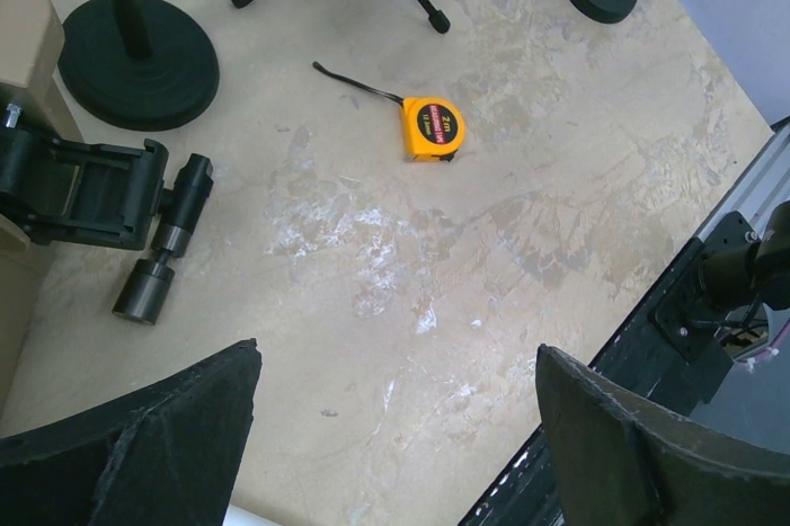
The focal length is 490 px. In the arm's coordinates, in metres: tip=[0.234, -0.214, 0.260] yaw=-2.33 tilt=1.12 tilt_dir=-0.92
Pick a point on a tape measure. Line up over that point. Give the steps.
Tape measure: pixel (432, 121)
Going straight down, the gripper lands at: (309, 382)
Offset right in the image: about 0.092 m
Offset up in the image: about 0.230 m
Image right, in the arm's axes = (cos(yaw), sin(yaw)) = (cos(-2.33), sin(-2.33)) = (-0.688, -0.725)
Image up, in the arm's axes = (-sin(yaw), cos(yaw)) = (0.725, -0.688)
Move = offset right * image right + offset up * image up = 0.092 * (-0.688, -0.725) + 0.230 * (0.725, -0.688) = (0.103, -0.225) m
New position = tip + move = (0.234, -0.214) + (0.103, -0.225) = (0.337, -0.439) m
Distance to move = sqrt(0.103^2 + (-0.225)^2) = 0.247 m
Already lined up (within 0.02 m)? 0.247 >= 0.02, so no
